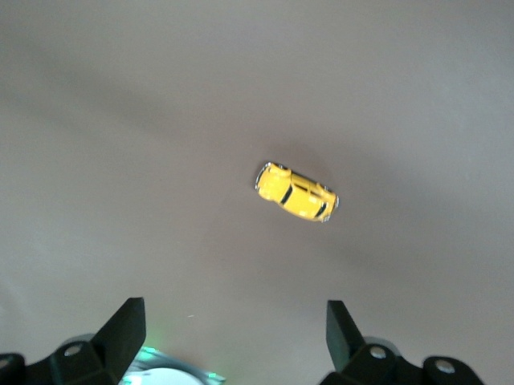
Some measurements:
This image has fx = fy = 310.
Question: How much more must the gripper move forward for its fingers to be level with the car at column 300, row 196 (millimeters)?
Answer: 229

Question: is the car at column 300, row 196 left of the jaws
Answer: Nope

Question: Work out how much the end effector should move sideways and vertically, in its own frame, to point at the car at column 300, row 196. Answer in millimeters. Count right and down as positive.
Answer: 65, -30

